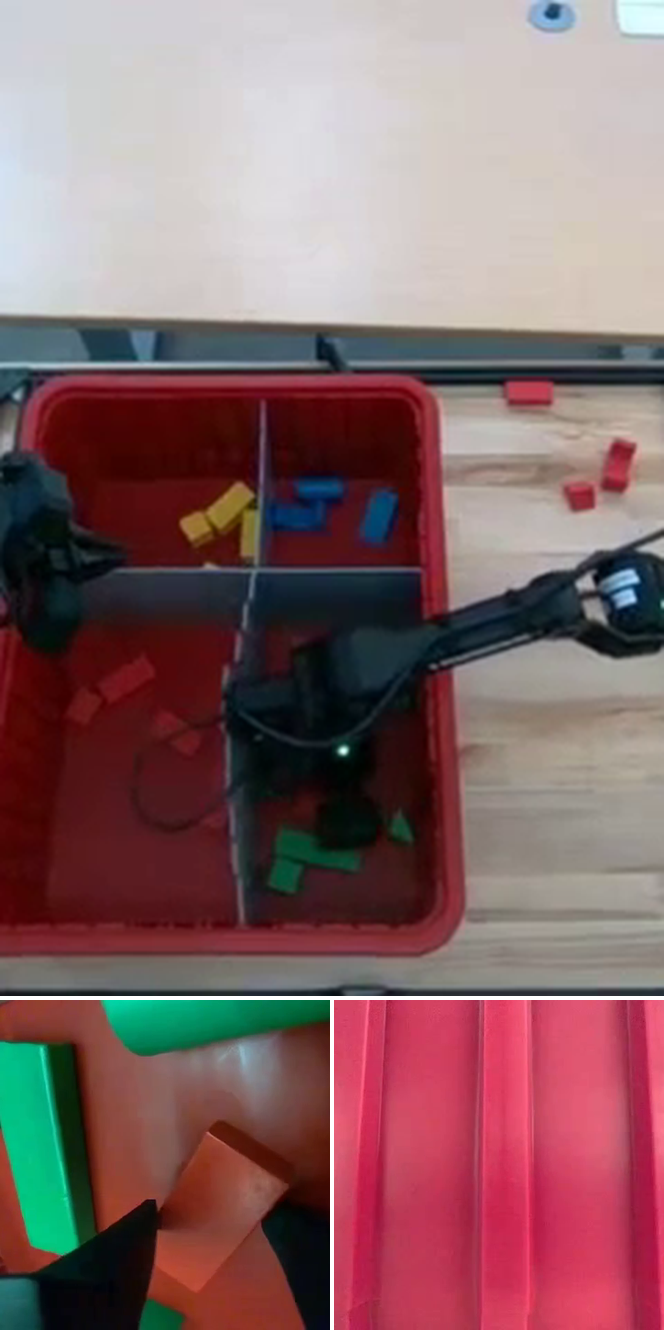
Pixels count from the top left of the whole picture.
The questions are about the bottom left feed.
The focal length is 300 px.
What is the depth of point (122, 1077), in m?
0.108
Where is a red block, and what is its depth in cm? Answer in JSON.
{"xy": [218, 1211], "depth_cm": 10.0}
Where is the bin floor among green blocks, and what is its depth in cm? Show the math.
Position in the image: (40, 1146)
Endpoints: (6, 1150), (83, 1138)
Size in the image = sqrt((83 - 6)^2 + (1150 - 1138)^2) = 78 px
Actual size ≈ 3.2 cm
Distance = focal length * actual size / size in the image = 300 * 3.2 / 78 = 12.3 cm
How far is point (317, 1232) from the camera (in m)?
0.078
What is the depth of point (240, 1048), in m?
0.092
